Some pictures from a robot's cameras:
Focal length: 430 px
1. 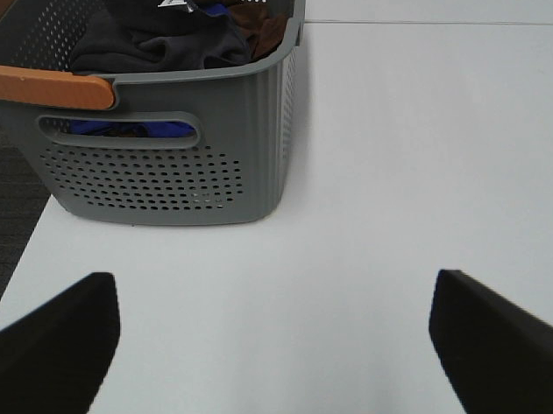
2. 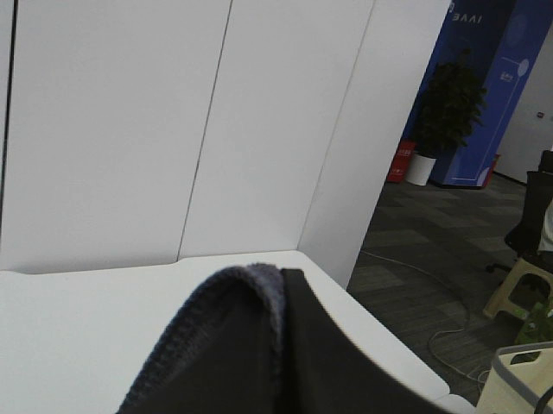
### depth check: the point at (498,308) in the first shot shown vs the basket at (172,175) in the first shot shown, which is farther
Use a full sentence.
Measured from the camera, the farther of the point at (498,308) in the first shot shown and the basket at (172,175) in the first shot shown is the basket at (172,175) in the first shot shown.

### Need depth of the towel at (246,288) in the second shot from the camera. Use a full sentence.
The distance from the camera to the towel at (246,288) in the second shot comes out to 104 millimetres.

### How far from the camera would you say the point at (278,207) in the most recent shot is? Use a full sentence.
In camera coordinates, the point at (278,207) in the most recent shot has a depth of 1246 millimetres.

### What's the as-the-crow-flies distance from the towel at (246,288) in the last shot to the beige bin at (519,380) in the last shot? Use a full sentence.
The 3D distance between the towel at (246,288) in the last shot and the beige bin at (519,380) in the last shot comes to 728 millimetres.

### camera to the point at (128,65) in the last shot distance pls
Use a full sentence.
In camera coordinates, the point at (128,65) in the last shot has a depth of 860 millimetres.

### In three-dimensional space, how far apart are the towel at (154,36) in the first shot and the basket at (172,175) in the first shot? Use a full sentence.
Taking depth into account, the towel at (154,36) in the first shot and the basket at (172,175) in the first shot are 156 millimetres apart.

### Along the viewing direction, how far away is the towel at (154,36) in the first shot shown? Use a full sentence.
Looking through the camera, the towel at (154,36) in the first shot shown is about 424 millimetres away.

